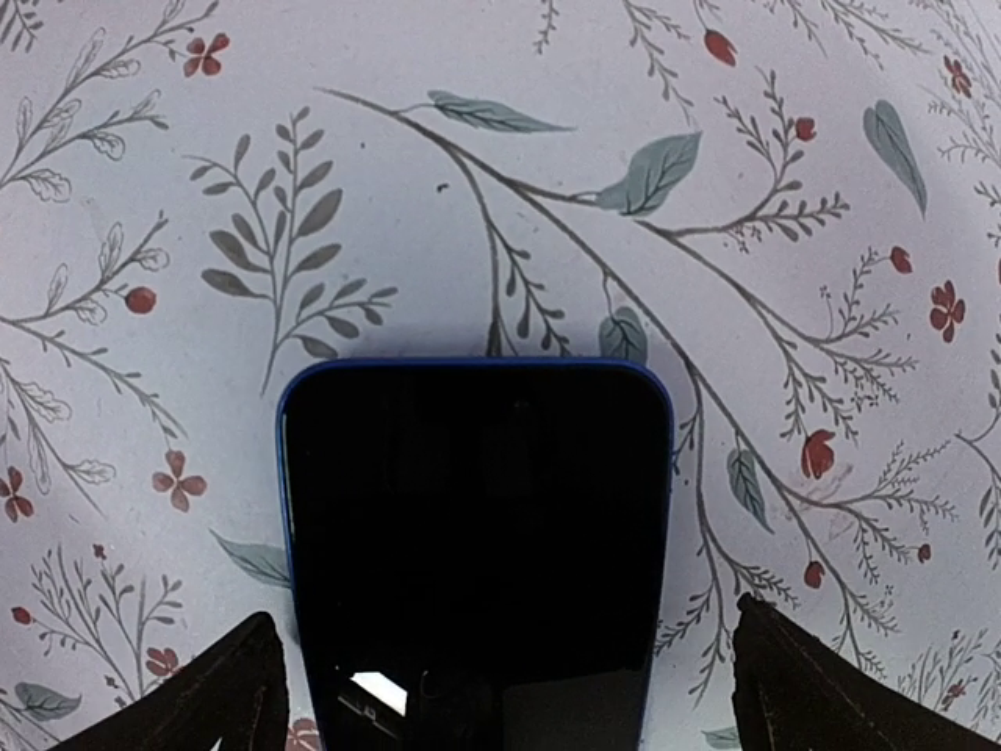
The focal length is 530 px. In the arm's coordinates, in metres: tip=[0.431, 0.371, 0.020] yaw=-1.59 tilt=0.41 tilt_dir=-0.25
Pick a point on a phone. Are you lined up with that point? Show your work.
Phone: at (477, 501)
Where the gripper would land: (506, 633)
Gap right in the picture ≈ -0.005 m
Gap up in the picture ≈ 0.029 m
Picture right, in the arm's axes = (cos(yaw), sin(yaw)) = (cos(-1.59), sin(-1.59)) = (-0.019, -1.000)
Picture up, in the arm's axes = (-sin(yaw), cos(yaw)) = (1.000, -0.019)
Move = gap right × picture right + gap up × picture up = -0.005 × (-0.019, -1.000) + 0.029 × (1.000, -0.019) = (0.029, 0.004) m
Goal = tip + move = (0.431, 0.371) + (0.029, 0.004) = (0.460, 0.375) m
Length of the move = √(0.029² + 0.004²) = 0.029 m
Lined up (within 0.02 m)? 0.029 ≥ 0.02, so no
